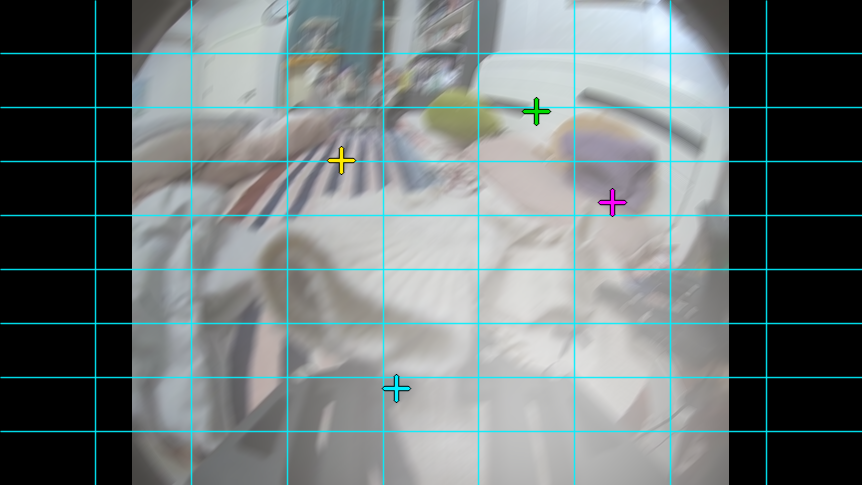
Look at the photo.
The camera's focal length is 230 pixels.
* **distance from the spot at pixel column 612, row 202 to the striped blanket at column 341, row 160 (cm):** 82
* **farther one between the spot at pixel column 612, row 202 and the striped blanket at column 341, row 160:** striped blanket at column 341, row 160
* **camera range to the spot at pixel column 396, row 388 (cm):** 7
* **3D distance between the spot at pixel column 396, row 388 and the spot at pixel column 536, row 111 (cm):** 116
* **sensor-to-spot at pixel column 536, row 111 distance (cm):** 84
